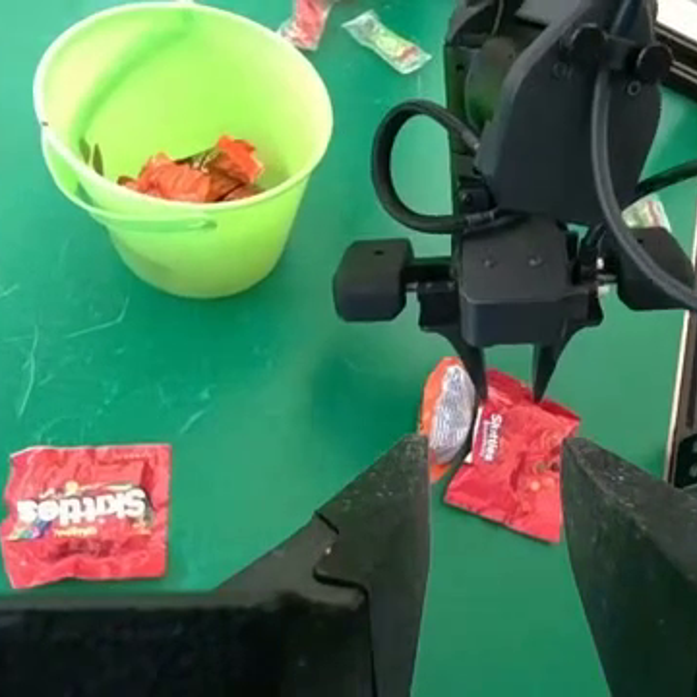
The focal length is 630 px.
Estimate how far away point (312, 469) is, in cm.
37.6
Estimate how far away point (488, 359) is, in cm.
44.4
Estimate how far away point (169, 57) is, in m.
0.373
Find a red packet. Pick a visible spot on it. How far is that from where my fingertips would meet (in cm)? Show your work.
Where the fingertips would meet: at (499, 464), depth ≈ 11.0 cm
Red packet: at (84, 525), depth ≈ 32.0 cm
Forward = object depth - fingertip depth = 32.0 - 11.0 = 21.0 cm
Right of the fingertips ≈ -19.3 cm
Down from the fingertips ≈ 6.9 cm
Distance = √(forward² + right² + down²) = √(21.0² + (-19.3)² + 6.9²) = 29.3 cm
